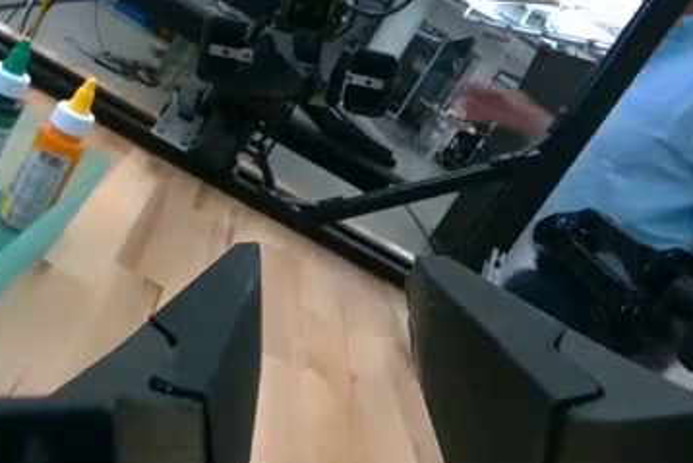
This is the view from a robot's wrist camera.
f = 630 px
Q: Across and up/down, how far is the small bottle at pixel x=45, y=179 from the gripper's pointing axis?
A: 5.8in left; 2.9in down
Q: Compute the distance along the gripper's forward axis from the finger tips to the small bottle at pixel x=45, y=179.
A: 9.3in
